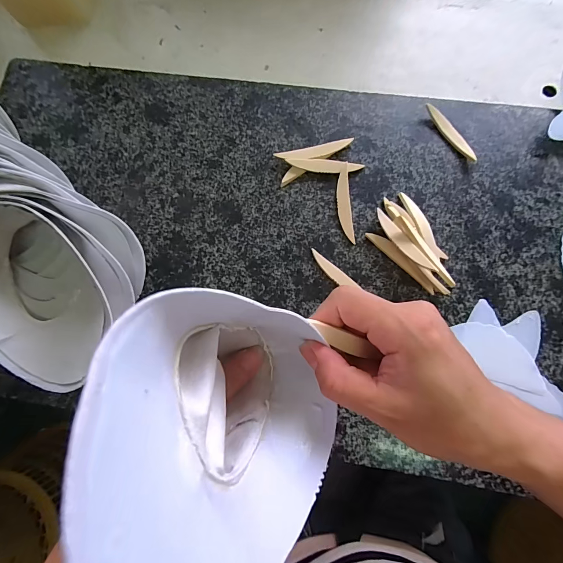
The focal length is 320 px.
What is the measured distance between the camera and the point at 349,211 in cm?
33.2

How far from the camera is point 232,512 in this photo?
0.443 feet

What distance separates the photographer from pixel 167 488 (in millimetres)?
105

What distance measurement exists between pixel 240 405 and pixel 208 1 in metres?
0.504

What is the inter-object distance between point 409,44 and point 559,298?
33.9 centimetres

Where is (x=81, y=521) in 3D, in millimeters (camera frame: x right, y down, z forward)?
(-44, 53, 72)

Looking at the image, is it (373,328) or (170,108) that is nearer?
(373,328)

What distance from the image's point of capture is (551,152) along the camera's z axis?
33.8 cm

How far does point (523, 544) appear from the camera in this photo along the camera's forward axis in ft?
2.185

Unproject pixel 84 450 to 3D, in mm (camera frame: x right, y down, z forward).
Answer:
(-46, 40, 76)

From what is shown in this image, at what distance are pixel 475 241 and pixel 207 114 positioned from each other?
32.1 cm

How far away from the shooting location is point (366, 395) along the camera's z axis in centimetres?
17.1

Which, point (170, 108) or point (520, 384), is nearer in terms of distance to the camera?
point (520, 384)

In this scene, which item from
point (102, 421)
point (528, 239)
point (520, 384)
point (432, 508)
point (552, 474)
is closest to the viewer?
point (102, 421)

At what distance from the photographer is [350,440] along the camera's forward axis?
0.958 ft

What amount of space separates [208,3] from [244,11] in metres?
0.052

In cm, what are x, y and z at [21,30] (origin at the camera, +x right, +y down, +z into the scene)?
(-34.8, -33.5, 43.3)

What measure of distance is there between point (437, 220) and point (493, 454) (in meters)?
0.231

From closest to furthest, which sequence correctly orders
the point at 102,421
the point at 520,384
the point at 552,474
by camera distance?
the point at 102,421 → the point at 552,474 → the point at 520,384

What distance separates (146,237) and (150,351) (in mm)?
258

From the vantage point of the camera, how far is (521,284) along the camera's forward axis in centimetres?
31.1

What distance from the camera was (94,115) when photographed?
37.5 centimetres

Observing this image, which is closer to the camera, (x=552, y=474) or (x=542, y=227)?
(x=552, y=474)
